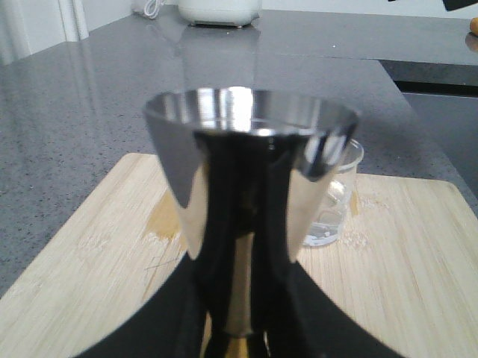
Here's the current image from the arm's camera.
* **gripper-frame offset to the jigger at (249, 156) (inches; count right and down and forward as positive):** (+0.1, -2.1, -1.7)
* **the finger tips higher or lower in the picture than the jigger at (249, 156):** lower
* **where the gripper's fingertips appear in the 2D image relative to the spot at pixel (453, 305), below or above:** above
